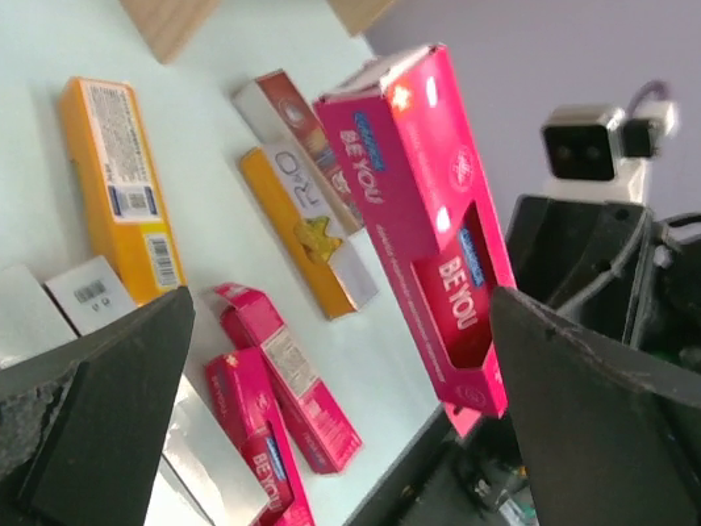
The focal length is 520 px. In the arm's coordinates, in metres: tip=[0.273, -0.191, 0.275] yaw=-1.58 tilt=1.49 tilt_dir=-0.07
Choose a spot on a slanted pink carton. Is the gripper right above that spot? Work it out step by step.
Slanted pink carton: pixel (395, 121)
Spot straight below the gripper: (68, 448)
Gap right in the image ≈ 0.003 m
Gap up in the image ≈ 0.056 m
Image right, in the arm's axes = (cos(yaw), sin(yaw)) = (cos(-1.58), sin(-1.58)) = (-0.009, -1.000)
Image up, in the arm's axes = (-sin(yaw), cos(yaw)) = (1.000, -0.009)
Move = gap right * image right + gap up * image up = 0.003 * (-0.009, -1.000) + 0.056 * (1.000, -0.009) = (0.056, -0.004) m
Target = tip + move = (0.273, -0.191) + (0.056, -0.004) = (0.329, -0.195) m
Distance to move = sqrt(0.056^2 + (-0.004)^2) = 0.056 m
Lined up (within 0.02 m)? 0.056 >= 0.02, so no
